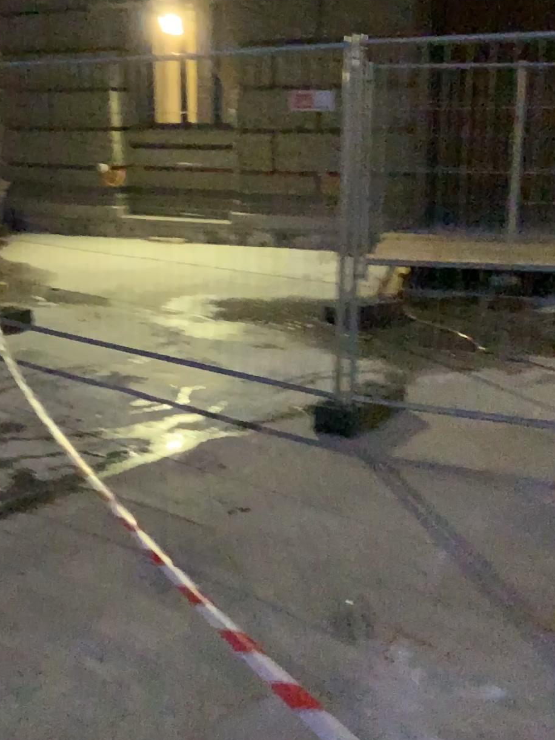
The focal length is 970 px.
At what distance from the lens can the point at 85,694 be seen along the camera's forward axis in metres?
2.68

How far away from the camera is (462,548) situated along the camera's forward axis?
3.65 metres

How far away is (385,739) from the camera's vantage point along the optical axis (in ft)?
8.22

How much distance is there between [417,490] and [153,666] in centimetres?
172

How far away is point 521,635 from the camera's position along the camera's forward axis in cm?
304

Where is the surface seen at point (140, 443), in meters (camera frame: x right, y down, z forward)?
(-0.68, 0.36, 4.79)

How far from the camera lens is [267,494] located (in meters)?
4.17

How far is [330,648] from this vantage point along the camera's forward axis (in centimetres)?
294

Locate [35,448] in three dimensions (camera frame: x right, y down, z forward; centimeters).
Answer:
(-116, 38, 465)

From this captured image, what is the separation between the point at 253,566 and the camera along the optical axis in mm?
3484

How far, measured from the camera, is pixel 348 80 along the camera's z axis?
4.60 m

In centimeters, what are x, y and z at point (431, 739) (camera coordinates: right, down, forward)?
(39, 93, 252)

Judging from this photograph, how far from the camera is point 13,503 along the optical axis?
399cm
